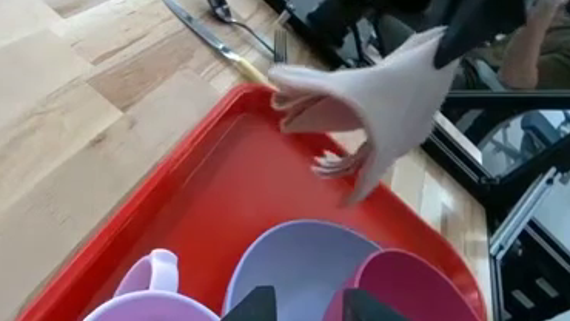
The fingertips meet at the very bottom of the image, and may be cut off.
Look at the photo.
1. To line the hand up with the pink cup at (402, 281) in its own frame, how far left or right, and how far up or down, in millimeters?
right: 88, down: 112
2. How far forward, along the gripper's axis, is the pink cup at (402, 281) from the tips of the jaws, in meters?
0.244
